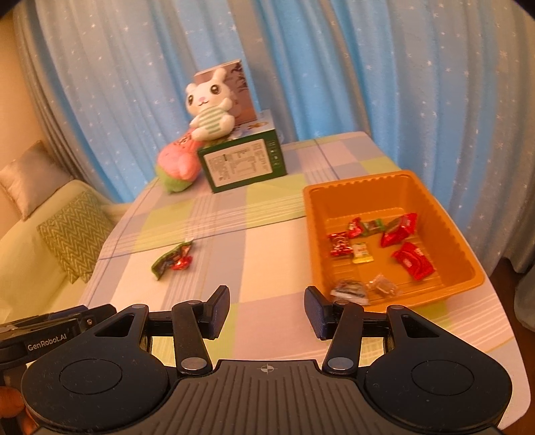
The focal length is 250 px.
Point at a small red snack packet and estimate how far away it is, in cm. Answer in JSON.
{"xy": [411, 257], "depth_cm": 32.2}
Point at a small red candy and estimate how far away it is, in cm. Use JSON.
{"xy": [338, 239], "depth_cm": 40.2}
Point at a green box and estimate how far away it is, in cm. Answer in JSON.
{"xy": [247, 156], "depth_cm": 60.2}
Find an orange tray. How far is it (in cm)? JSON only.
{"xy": [391, 195], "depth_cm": 43.2}
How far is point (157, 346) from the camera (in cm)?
34.5
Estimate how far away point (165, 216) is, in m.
0.646
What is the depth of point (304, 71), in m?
0.748
